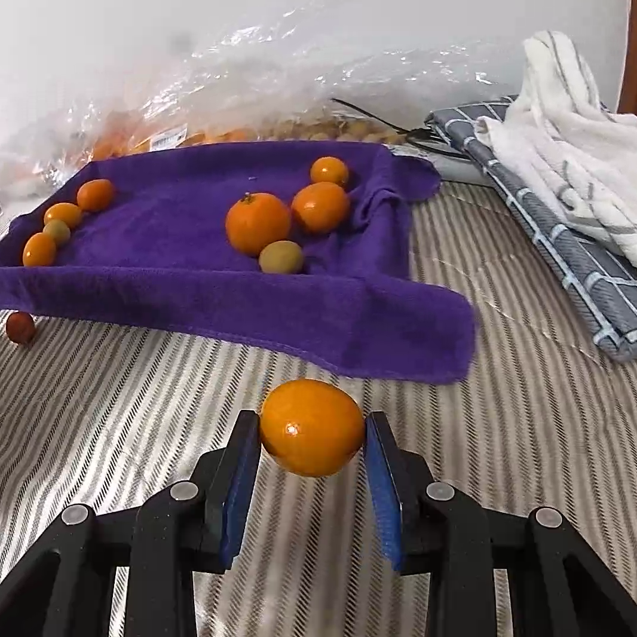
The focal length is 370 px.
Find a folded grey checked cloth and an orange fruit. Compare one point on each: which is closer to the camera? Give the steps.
Folded grey checked cloth: at (621, 291), depth ≈ 16.4 cm
Orange fruit: at (312, 426), depth ≈ 9.8 cm
Depths: 9.8 < 16.4
Closer: orange fruit
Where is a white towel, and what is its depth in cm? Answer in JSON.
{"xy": [597, 160], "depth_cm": 18.1}
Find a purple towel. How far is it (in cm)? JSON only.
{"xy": [184, 273], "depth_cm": 17.4}
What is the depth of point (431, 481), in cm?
8.1
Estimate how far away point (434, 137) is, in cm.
35.1
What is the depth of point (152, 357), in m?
0.187
